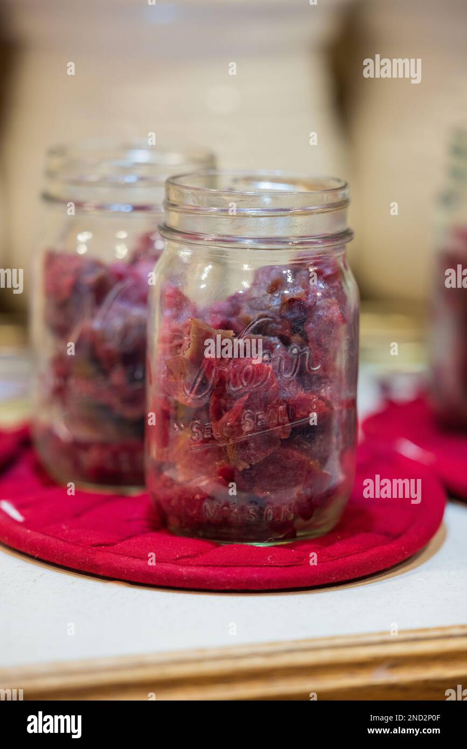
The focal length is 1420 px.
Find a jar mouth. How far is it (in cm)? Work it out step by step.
Pixel: (256, 208)
Opposite edges: (165, 207), (346, 211)
Size in the image = sqrt((346 - 165)**2 + (211 - 207)**2) = 181 px
Real size ~ 6.6 cm
Depth = focal length * real size / size in the image = 1420 * 6.6 / 181 = 51.8 cm
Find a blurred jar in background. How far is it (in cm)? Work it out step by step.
Pixel: (98, 305)
Opposite edges: (80, 482), (113, 144)
Size in the image = sqrt((113 - 80)**2 + (482 - 144)**2) = 340 px
Real size ~ 14.0 cm
Depth = focal length * real size / size in the image = 1420 * 14.0 / 340 = 58.5 cm
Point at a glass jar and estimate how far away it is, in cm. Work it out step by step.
Pixel: (251, 359)
Opposite edges: (248, 541), (257, 173)
Size in the image = sqrt((257 - 248)**2 + (541 - 173)**2) = 368 px
Real size ~ 13.3 cm
Depth = focal length * real size / size in the image = 1420 * 13.3 / 368 = 51.3 cm
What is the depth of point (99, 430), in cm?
58.0
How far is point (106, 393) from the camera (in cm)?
57.6
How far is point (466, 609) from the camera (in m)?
0.49
